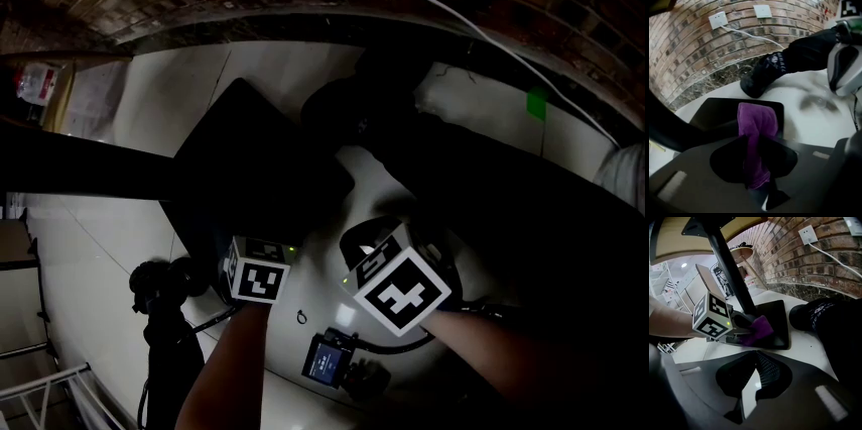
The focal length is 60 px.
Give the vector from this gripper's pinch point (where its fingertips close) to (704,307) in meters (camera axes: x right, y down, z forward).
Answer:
(-0.087, -0.077, -0.016)

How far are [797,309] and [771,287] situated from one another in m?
0.793

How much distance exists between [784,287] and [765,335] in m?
0.575

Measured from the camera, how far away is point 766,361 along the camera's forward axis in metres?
0.080

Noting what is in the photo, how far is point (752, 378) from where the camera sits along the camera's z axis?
165mm

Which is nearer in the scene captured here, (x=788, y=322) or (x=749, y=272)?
(x=788, y=322)

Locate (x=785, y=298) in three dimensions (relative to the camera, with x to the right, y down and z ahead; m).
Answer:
(0.268, -0.223, 0.510)

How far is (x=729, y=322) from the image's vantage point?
5.25 inches

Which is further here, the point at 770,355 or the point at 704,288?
the point at 704,288

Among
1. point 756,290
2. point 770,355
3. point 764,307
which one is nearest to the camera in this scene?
point 770,355

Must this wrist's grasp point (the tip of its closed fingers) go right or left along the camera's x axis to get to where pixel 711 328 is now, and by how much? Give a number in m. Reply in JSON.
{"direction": "left", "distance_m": 0.086}

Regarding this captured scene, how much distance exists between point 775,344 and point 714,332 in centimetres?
19.2

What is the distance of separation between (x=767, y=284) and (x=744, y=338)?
3.333ft

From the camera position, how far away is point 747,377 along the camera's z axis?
8.4cm

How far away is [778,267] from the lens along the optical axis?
0.457 meters

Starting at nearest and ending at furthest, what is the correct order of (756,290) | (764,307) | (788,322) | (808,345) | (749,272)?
(808,345)
(788,322)
(764,307)
(756,290)
(749,272)

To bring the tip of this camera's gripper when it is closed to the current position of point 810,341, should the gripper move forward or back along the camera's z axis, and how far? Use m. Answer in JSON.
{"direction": "forward", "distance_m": 0.069}

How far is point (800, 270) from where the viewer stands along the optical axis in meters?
0.280

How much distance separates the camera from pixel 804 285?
306 millimetres

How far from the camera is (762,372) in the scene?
0.087 metres

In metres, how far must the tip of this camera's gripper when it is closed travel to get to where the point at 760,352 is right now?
0.014

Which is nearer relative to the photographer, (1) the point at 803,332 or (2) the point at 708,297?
(2) the point at 708,297

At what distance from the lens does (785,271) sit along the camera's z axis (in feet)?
1.353

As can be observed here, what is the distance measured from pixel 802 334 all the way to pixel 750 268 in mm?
1135

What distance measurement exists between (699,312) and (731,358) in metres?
0.103

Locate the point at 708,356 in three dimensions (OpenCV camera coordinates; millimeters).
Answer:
(-279, 198, 303)

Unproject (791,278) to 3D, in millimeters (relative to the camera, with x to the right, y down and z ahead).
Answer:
(291, -363, 400)
